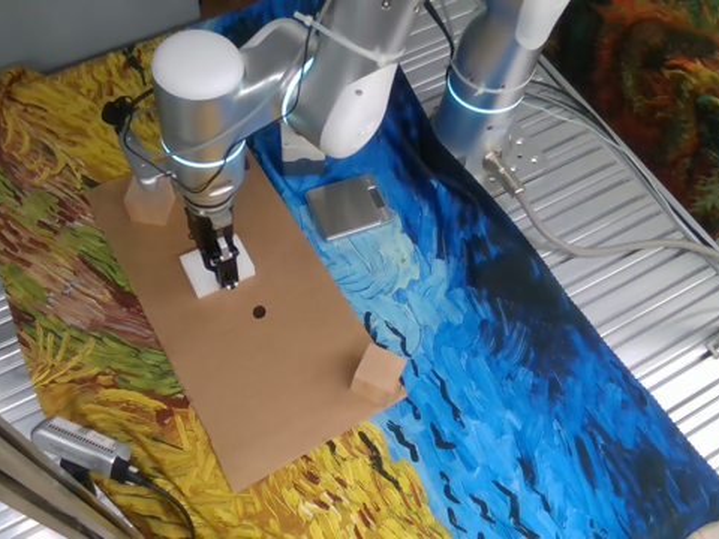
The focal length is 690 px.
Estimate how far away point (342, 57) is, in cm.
71.3
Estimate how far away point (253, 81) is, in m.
0.734
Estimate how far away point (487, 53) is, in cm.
99.3
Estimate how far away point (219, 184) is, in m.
0.841
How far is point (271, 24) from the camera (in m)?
0.783
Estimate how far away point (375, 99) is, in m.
0.745
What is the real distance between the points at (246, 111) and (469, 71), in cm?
43.3
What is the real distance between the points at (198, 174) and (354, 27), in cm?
25.7
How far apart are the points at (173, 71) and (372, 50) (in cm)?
20.1
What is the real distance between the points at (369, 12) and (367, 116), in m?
0.116
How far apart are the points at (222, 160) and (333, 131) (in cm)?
14.0
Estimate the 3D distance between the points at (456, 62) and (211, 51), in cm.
50.9
